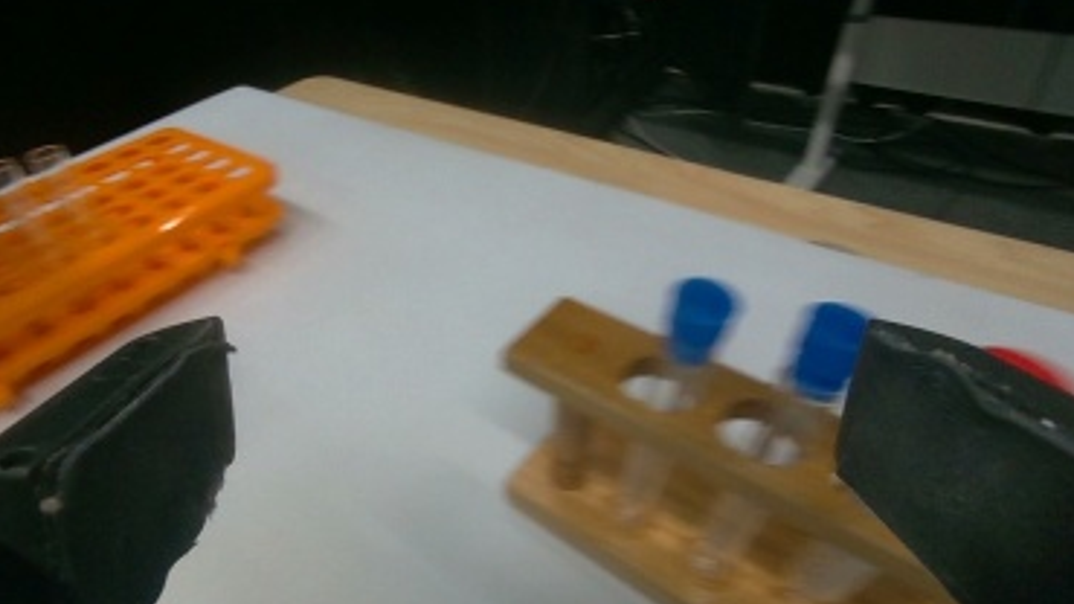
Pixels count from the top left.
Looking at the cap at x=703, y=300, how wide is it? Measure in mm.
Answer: 13 mm
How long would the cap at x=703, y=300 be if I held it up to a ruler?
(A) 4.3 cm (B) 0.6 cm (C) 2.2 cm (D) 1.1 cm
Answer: C
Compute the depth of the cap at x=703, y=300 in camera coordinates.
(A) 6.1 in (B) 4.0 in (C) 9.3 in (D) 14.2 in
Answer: A
